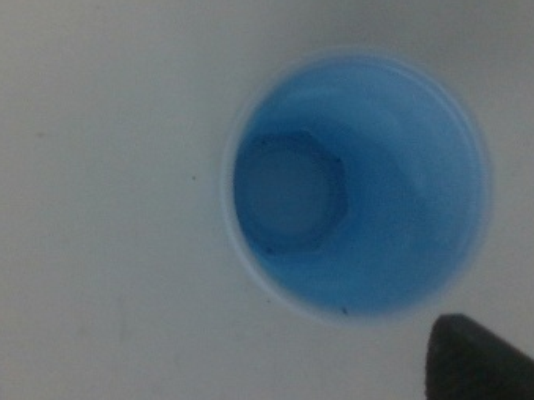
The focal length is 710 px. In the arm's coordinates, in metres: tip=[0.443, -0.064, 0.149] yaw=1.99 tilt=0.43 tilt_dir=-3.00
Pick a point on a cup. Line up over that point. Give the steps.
Cup: at (359, 185)
Going straight down, the gripper lands at: (156, 286)
Gap right in the image ≈ 0.073 m
Gap up in the image ≈ 0.034 m
Image right, in the arm's axes = (cos(yaw), sin(yaw)) = (cos(1.99), sin(1.99)) = (-0.407, 0.913)
Image up, in the arm's axes = (-sin(yaw), cos(yaw)) = (-0.913, -0.407)
Move = gap right × image right + gap up × image up = 0.073 × (-0.407, 0.913) + 0.034 × (-0.913, -0.407) = (-0.061, 0.053) m
Goal = tip + move = (0.443, -0.064) + (-0.061, 0.053) = (0.382, -0.011) m
Distance to move = √((-0.061)² + 0.053²) = 0.081 m
Lined up already (within 0.02 m)? 0.081 ≥ 0.02, so no
